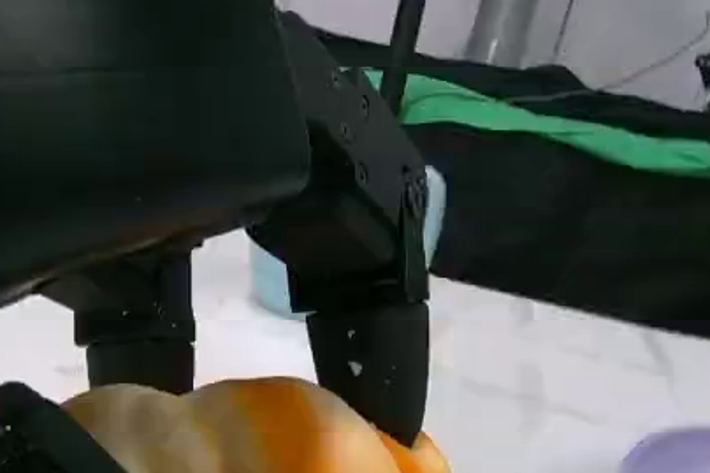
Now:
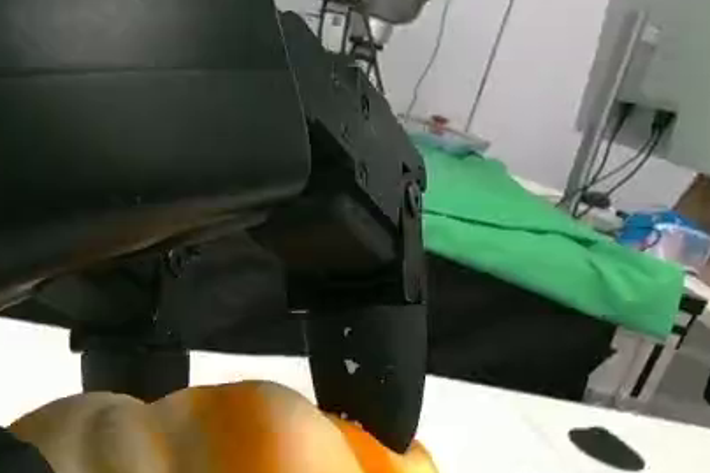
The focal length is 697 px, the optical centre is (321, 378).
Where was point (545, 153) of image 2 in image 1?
out of view
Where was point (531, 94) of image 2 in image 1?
out of view
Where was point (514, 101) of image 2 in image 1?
out of view
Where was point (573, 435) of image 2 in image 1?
out of view
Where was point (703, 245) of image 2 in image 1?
out of view
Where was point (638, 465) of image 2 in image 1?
out of view
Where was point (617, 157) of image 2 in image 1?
out of view
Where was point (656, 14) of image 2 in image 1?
out of view
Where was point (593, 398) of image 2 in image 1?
out of view
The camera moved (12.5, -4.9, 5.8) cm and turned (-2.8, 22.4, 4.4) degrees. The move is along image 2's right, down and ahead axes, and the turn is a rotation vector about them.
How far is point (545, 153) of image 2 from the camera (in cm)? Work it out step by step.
In image 1: out of view, so can't triangulate
Depth by eye ~ 201.4 cm
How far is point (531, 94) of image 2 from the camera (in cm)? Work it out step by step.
In image 1: out of view, so can't triangulate
Depth by eye ~ 193.5 cm
